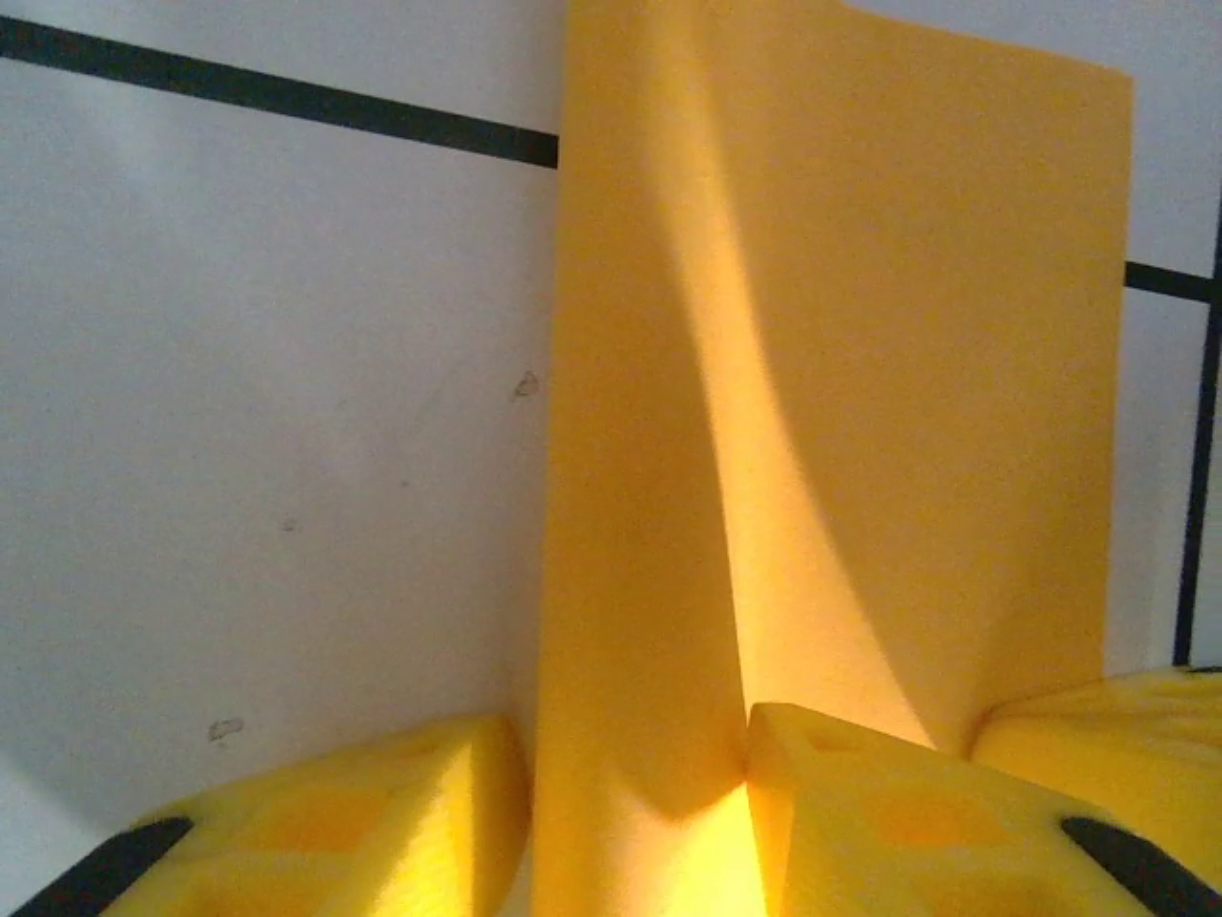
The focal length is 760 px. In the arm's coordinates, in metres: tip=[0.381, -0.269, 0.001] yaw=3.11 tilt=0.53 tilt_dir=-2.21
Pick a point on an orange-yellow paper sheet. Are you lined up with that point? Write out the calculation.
Orange-yellow paper sheet: at (837, 304)
Going straight down, the gripper lands at: (618, 738)
Offset right in the picture ≈ 0.026 m
Offset up in the picture ≈ 0.053 m
Picture right, in the arm's axes = (cos(yaw), sin(yaw)) = (cos(3.11), sin(3.11)) = (-1.000, 0.032)
Picture up, in the arm's axes = (-sin(yaw), cos(yaw)) = (-0.032, -1.000)
Move = offset right * picture right + offset up * picture up = 0.026 * (-1.000, 0.032) + 0.053 * (-0.032, -1.000) = (-0.028, -0.052) m
New position = tip + move = (0.381, -0.269) + (-0.028, -0.052) = (0.353, -0.321) m
Length of the move = sqrt((-0.028)^2 + (-0.052)^2) = 0.059 m
Lined up (within 0.02 m)? 0.059 >= 0.02, so no
